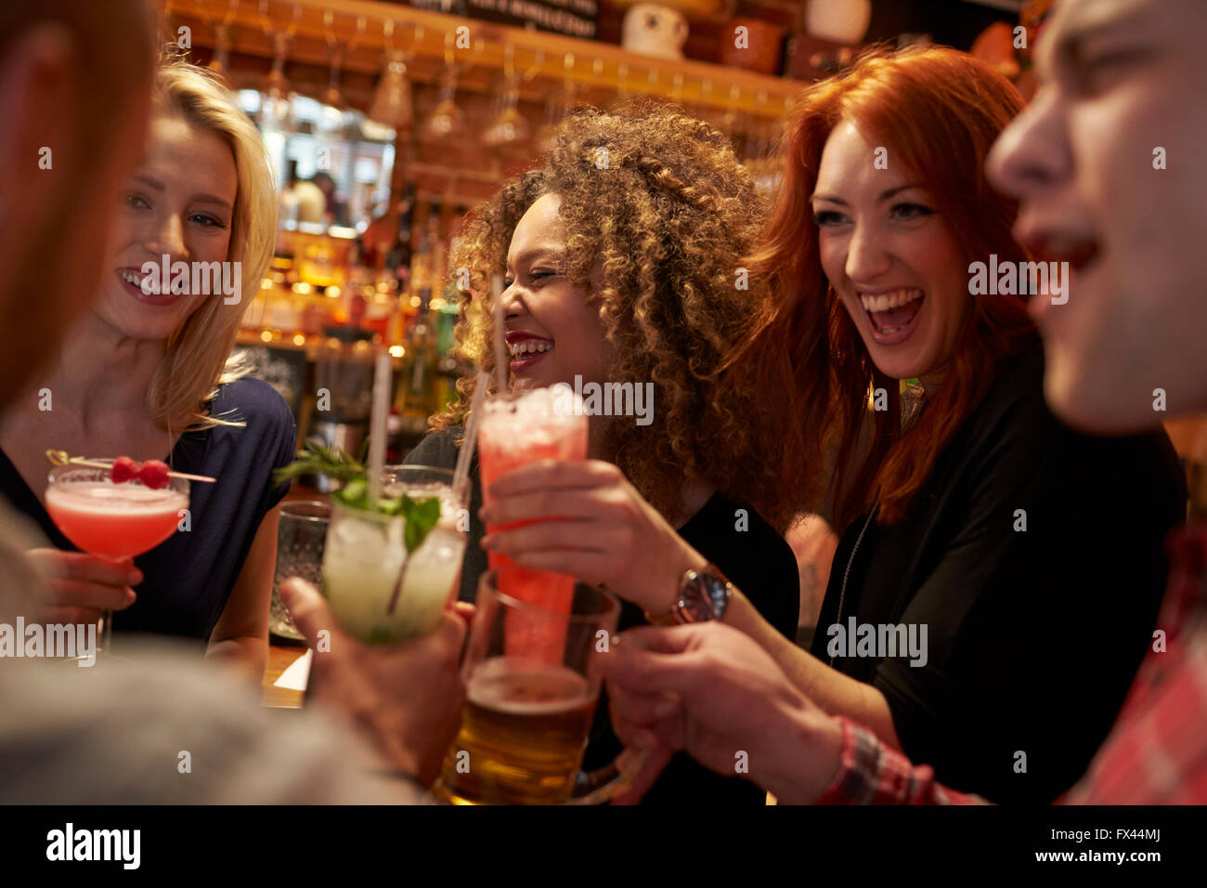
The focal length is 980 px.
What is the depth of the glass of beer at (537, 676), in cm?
90.4
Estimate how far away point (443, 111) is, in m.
3.76
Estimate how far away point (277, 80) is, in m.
3.56
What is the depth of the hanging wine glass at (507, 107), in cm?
375.0
